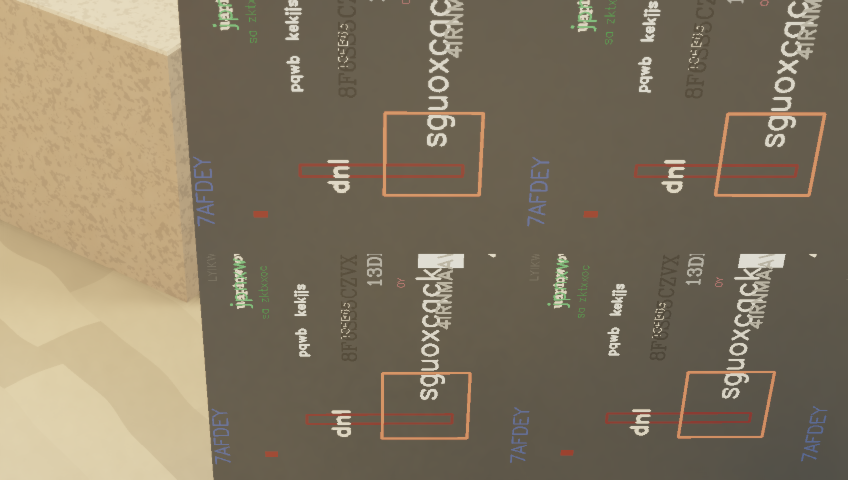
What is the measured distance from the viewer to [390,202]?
12.41 inches

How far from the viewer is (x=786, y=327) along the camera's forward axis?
0.337 metres

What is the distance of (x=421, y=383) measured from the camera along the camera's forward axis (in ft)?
1.125

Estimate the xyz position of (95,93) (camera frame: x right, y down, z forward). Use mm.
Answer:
(-94, -42, 481)

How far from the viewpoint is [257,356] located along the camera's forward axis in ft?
1.106

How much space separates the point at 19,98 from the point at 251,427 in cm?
19.4

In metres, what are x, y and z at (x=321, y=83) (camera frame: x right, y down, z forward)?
(-0.018, -0.028, 0.299)

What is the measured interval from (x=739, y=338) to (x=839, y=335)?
0.020 metres

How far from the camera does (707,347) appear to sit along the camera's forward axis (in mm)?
339

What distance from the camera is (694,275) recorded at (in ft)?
1.076

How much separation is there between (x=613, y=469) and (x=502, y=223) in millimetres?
71

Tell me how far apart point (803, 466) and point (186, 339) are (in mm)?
205

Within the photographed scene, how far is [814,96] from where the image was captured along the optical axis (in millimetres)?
304

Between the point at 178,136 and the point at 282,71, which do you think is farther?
the point at 178,136

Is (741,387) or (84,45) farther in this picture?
(84,45)

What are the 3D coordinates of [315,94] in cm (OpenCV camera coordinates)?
(-1.9, -2.6, 30.1)

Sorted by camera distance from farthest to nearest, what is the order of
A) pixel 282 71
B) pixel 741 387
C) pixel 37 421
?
pixel 37 421 → pixel 741 387 → pixel 282 71

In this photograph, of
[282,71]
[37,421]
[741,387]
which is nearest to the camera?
[282,71]

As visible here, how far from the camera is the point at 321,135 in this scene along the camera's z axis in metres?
0.306

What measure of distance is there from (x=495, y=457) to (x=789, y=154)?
0.093 m

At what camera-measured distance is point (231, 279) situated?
32.5 centimetres

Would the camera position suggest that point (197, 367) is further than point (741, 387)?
Yes

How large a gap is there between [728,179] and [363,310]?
0.075 m
